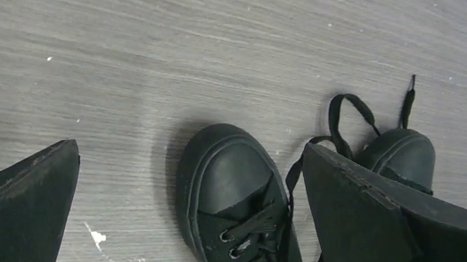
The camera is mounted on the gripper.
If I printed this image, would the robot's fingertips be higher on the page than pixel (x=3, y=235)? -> yes
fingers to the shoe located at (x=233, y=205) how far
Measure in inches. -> 5.2
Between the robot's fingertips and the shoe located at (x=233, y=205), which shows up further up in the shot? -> the robot's fingertips
